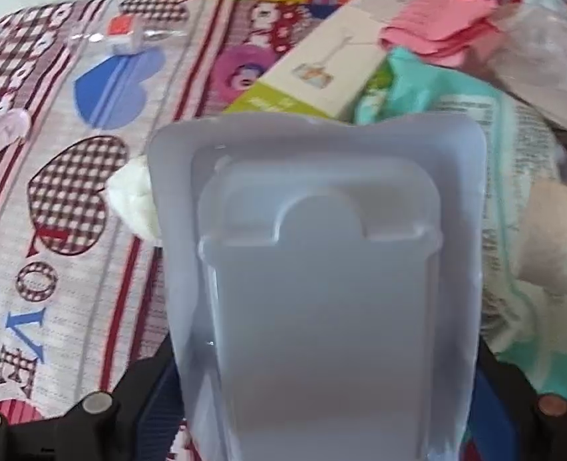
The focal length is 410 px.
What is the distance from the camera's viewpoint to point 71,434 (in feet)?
0.221

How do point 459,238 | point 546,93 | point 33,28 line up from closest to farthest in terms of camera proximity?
1. point 459,238
2. point 546,93
3. point 33,28

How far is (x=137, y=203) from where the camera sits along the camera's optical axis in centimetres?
19.1

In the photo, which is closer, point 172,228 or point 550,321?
point 172,228

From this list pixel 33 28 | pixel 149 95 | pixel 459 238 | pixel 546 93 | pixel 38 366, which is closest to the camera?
pixel 459 238

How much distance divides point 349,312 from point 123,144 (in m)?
0.213

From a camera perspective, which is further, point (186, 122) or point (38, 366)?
point (38, 366)

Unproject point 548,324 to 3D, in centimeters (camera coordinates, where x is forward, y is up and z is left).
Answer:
(15.2, -4.4, -11.8)

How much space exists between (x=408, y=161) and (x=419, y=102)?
0.135 metres

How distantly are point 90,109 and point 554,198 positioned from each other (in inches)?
11.06

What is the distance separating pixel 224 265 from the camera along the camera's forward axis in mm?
83

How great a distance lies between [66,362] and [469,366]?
0.191m

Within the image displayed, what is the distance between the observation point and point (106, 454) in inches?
2.63

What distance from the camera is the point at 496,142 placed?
20.7cm

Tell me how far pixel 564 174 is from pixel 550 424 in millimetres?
197

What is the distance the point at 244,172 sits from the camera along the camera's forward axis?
0.082 metres

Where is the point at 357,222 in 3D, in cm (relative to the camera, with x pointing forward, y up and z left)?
(8.1, 0.1, -1.5)

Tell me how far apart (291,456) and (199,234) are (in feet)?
0.188

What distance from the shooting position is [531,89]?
21.6 centimetres

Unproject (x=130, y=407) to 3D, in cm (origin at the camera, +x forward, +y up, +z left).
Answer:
(7.9, -3.9, 3.4)

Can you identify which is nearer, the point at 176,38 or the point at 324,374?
the point at 324,374

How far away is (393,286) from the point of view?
0.082m

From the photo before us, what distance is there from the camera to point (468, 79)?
0.198 m
